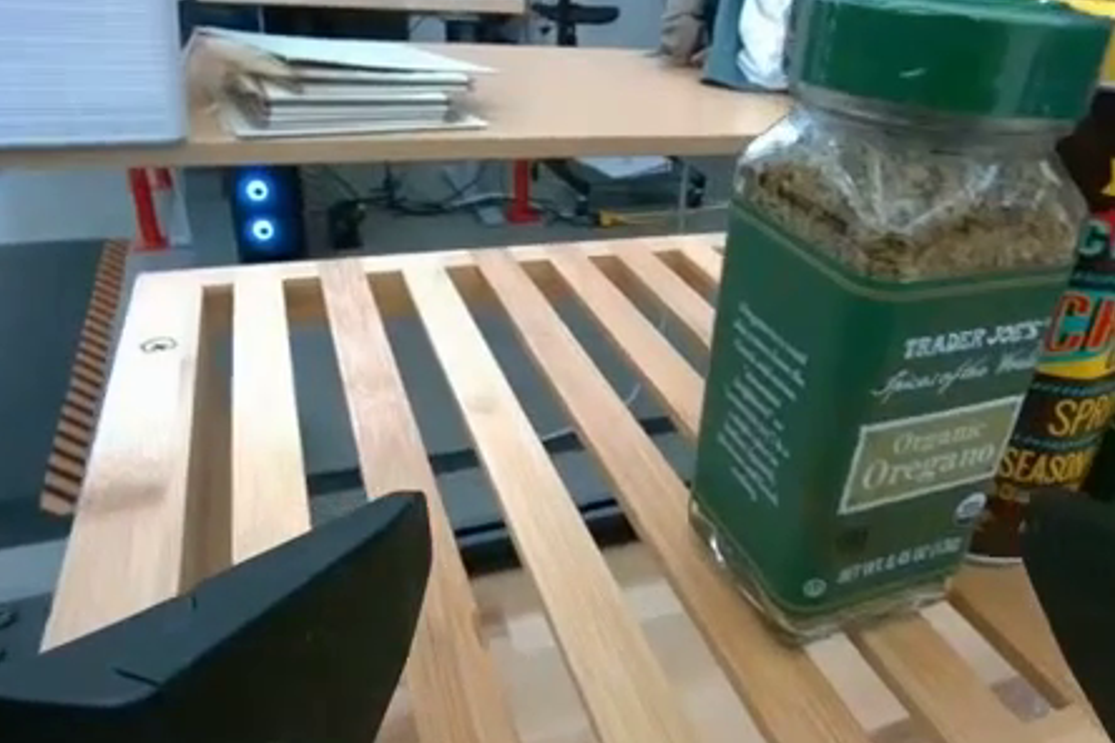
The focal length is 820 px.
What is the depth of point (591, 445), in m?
0.205
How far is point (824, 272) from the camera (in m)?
0.120
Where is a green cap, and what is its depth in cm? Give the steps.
Pixel: (975, 51)
Endpoints: (792, 30), (1101, 66)
Span in the image = sqrt((1101 - 792)^2 + (66 - 30)^2) = 311 px
True span: about 4.1 cm
Depth = focal length * true span / span in the image = 820 * 4.1 / 311 = 10.8 cm
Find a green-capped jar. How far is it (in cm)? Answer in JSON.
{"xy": [910, 209], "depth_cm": 11.2}
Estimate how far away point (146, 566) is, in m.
0.157
